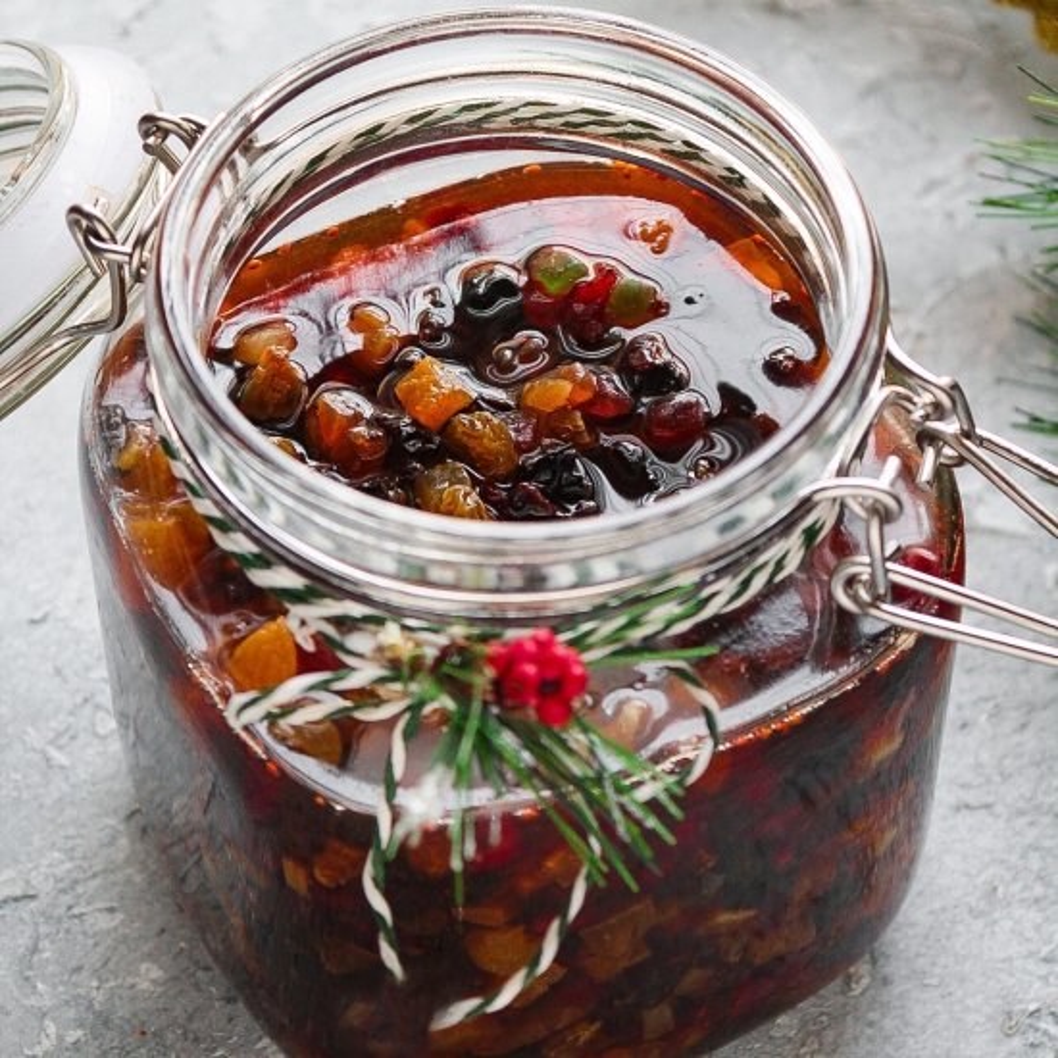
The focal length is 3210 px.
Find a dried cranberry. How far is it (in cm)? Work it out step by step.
Pixel: (591, 304)
Edges: (578, 339), (604, 264)
Apparent size = √((604 - 578)² + (339 - 264)²) = 79 px
True size ≈ 1.1 cm
Depth = focal length × true size / apparent size = 3210 × 1.1 / 79 = 44.7 cm
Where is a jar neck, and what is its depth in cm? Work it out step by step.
Pixel: (478, 120)
Edges: (149, 310), (876, 264)
Apparent size = √((876 - 149)² + (310 - 264)²) = 728 px
True size ≈ 9.8 cm
Depth = focal length × true size / apparent size = 3210 × 9.8 / 728 = 43.2 cm
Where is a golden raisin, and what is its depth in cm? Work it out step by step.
Pixel: (168, 539)
Edges: (137, 504), (193, 572)
Apparent size = √((193 - 137)² + (572 - 504)²) = 88 px
True size ≈ 1.2 cm
Depth = focal length × true size / apparent size = 3210 × 1.2 / 88 = 43.8 cm
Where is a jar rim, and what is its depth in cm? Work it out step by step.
Pixel: (506, 537)
Edges: (160, 376), (881, 329)
Apparent size = √((881 - 160)² + (376 - 329)²) = 723 px
True size ≈ 9.0 cm
Depth = focal length × true size / apparent size = 3210 × 9.0 / 723 = 40.0 cm
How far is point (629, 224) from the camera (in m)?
0.458
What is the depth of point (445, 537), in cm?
38.6
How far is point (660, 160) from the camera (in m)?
0.461
